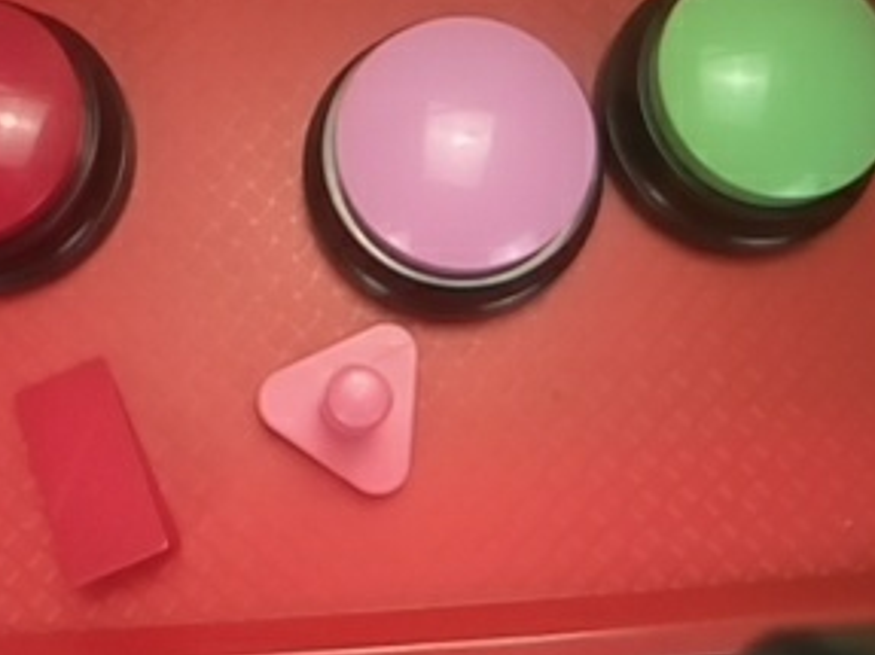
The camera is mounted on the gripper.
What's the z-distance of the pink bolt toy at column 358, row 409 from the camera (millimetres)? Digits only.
282
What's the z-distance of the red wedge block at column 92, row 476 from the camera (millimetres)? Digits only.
290
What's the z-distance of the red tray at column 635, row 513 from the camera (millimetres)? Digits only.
300
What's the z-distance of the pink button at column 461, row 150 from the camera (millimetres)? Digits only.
275
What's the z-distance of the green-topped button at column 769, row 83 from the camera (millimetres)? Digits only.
275
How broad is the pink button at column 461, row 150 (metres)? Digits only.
0.075
